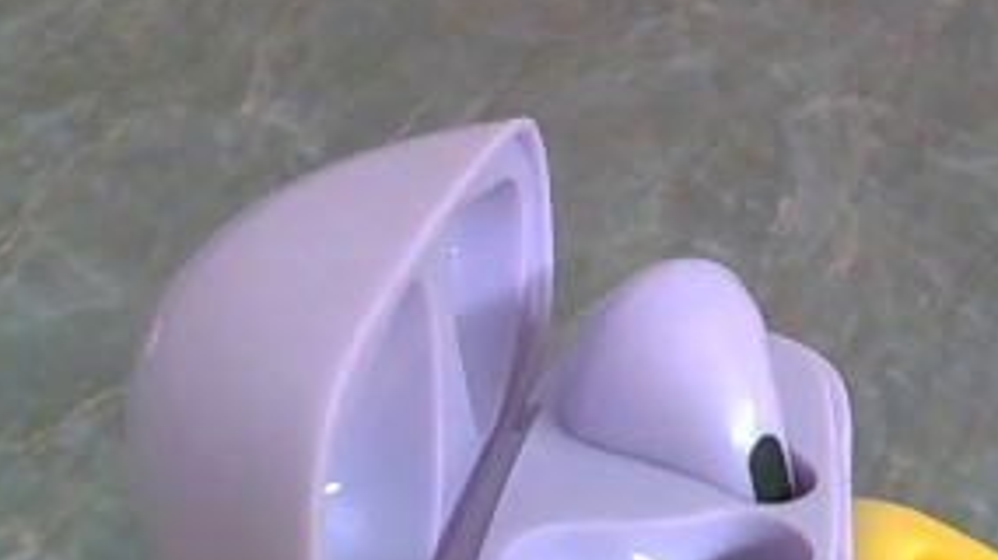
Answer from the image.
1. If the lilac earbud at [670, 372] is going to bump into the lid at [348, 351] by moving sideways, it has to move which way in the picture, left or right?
left
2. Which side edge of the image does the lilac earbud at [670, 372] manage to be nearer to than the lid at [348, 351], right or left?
right
